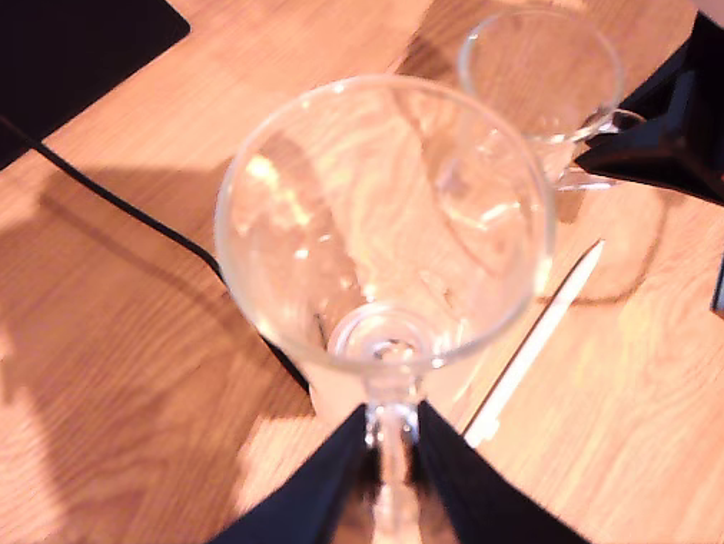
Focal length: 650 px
Prompt: Say whether the spot at x=82, y=120 sits closer to the lens than the spot at x=550, y=85 does.
Response: no

Prompt: From the spot at x=704, y=88, how far is the spot at x=550, y=85 in cm? Digits only.
Response: 9.0

Prompt: Note to self: check how much farther the spot at x=274, y=19 is from the camera than the spot at x=704, y=88. [cm] Digits only.
Response: 16.6

Prompt: Give the depth of the spot at x=33, y=185 relative to the camera. [cm] Digits only.
Response: 33.3

Prompt: the spot at x=650, y=26 vs the spot at x=20, y=229, which is further away
Response: spot at x=650, y=26

Prompt: Distance of the spot at x=650, y=26 relative to the spot at x=20, y=229 in cm? Digits only.
Response: 38.6

